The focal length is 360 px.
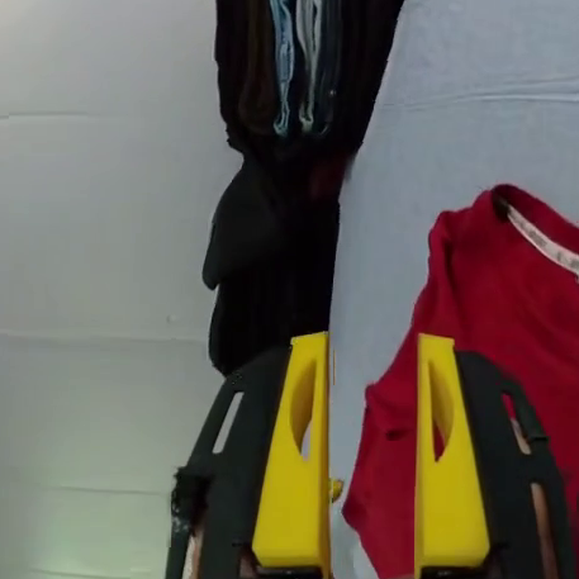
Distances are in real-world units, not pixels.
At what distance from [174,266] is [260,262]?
38.6 centimetres

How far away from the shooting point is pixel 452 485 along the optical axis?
0.196 ft

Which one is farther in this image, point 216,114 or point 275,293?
point 216,114

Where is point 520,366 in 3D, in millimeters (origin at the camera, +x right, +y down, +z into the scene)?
(137, 43, 179)

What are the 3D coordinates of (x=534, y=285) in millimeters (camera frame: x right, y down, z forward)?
(142, -7, 177)

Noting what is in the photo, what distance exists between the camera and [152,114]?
29.43 inches

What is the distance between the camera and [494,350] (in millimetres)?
202

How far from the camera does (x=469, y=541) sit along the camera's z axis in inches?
1.91

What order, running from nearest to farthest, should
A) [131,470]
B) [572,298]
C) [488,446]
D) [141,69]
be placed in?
[488,446]
[572,298]
[141,69]
[131,470]

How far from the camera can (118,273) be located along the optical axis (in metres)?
0.830

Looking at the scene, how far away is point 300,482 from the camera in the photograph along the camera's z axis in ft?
0.223

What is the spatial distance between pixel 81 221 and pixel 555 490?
94.1 centimetres

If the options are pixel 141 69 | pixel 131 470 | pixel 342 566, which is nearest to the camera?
pixel 342 566

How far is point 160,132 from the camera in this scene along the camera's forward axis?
76.3 cm

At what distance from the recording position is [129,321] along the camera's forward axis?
2.821ft

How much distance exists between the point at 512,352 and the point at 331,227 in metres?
0.414

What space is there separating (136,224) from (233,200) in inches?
13.52

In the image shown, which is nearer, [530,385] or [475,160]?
[530,385]

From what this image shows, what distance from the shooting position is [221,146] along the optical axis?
2.598 ft

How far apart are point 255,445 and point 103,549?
1423 millimetres

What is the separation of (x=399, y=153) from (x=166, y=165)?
577 mm

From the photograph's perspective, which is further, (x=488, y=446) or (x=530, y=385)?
(x=530, y=385)

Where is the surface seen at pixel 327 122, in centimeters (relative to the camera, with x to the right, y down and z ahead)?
(4.4, -24.1, 49.2)
